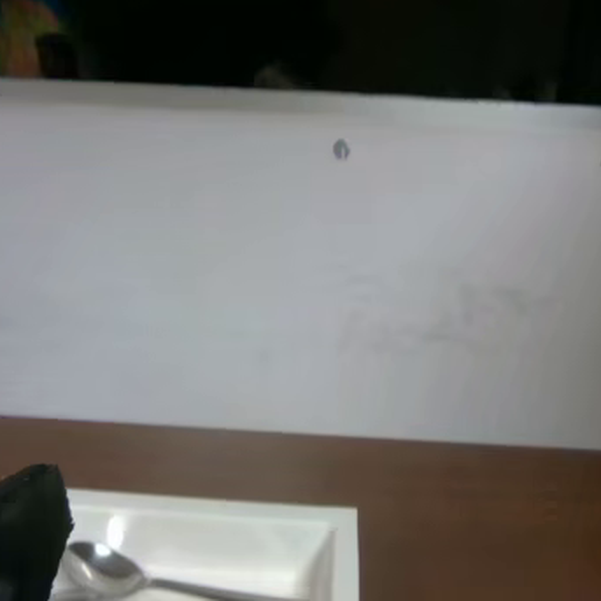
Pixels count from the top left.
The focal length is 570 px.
Operator: With respect to the gripper, is the spoon at <95, 568> located on the left or on the right?
Robot: left
Operator: Along the gripper's axis, how far is the spoon at <95, 568> ahead of the jaws? Give it in millimeters.
Robot: 229 millimeters
